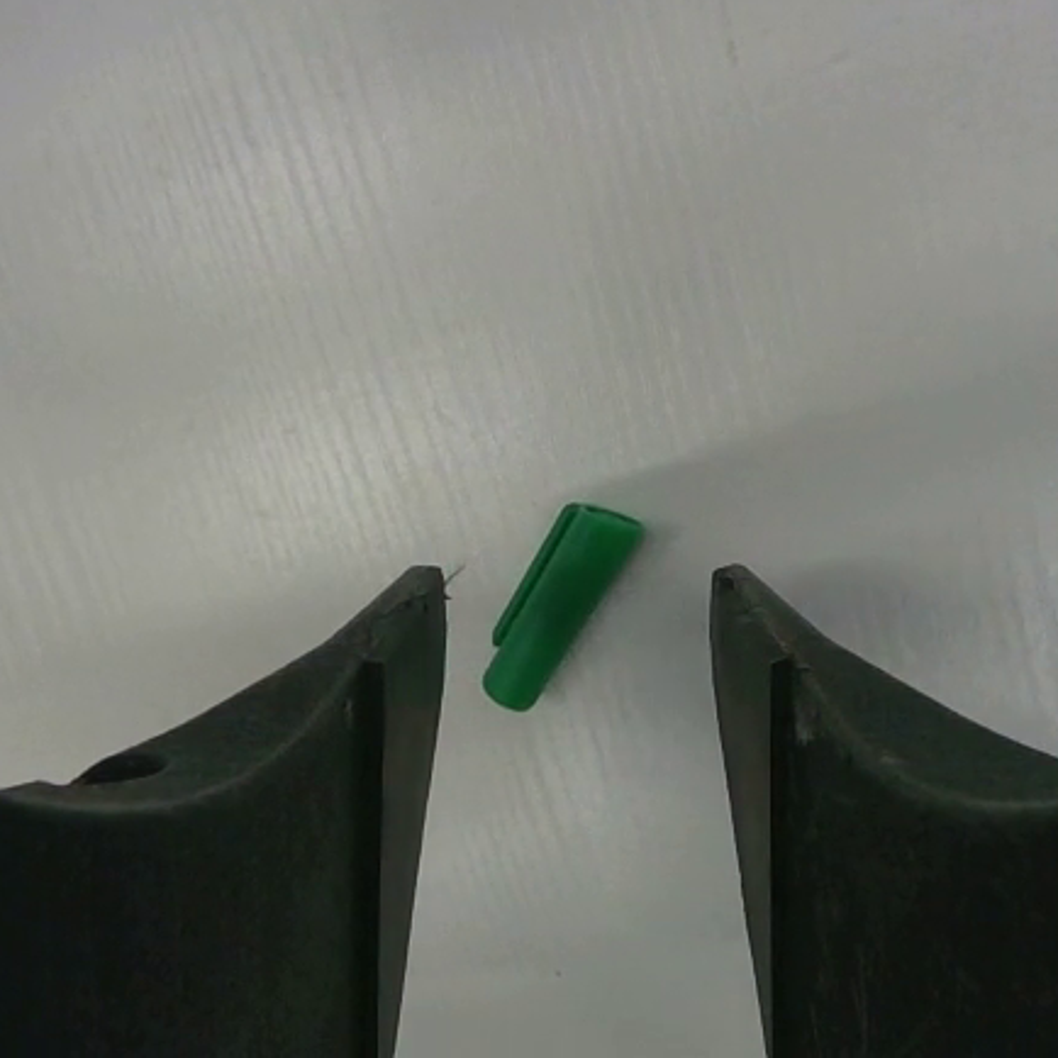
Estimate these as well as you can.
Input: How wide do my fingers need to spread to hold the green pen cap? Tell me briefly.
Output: Something like 1.4 cm.
